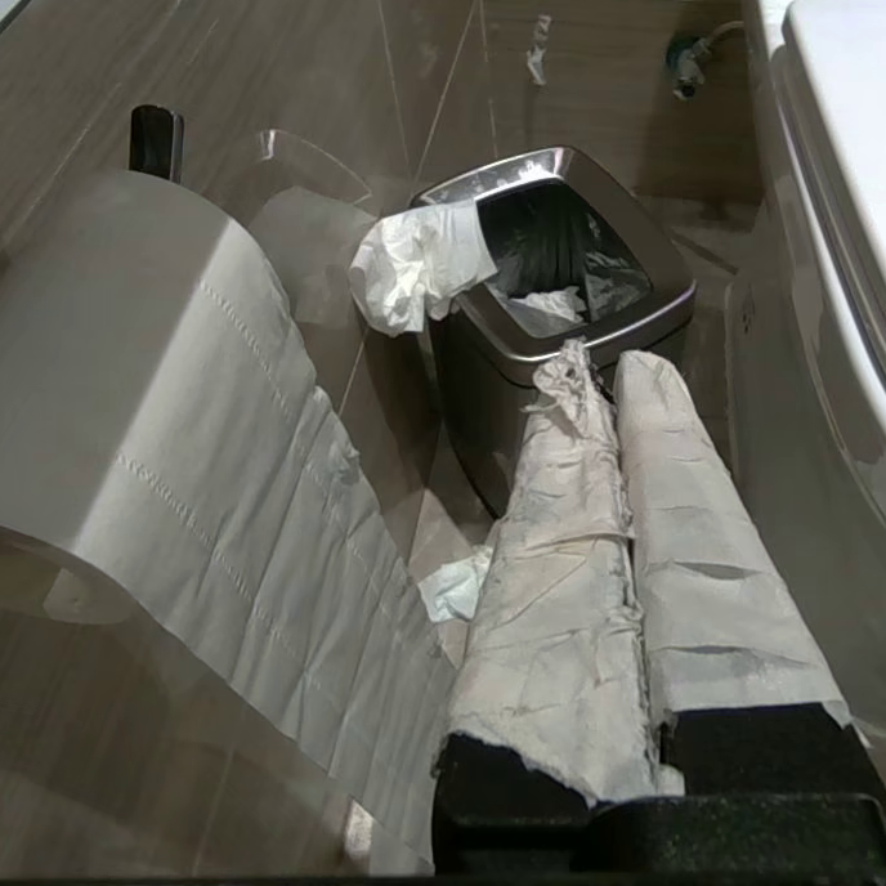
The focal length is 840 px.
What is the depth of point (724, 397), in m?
0.962
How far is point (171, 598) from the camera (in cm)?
20.5
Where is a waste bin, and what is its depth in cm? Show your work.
Pixel: (594, 282)
Opposite edges: (437, 374), (637, 202)
Size in the image = sqrt((637 - 437)^2 + (374 - 202)^2) = 264 px
Physical size: about 22.1 cm
Distance from the camera = focal length * physical size / size in the image = 840 * 22.1 / 264 = 70.3 cm
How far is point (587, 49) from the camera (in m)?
0.993
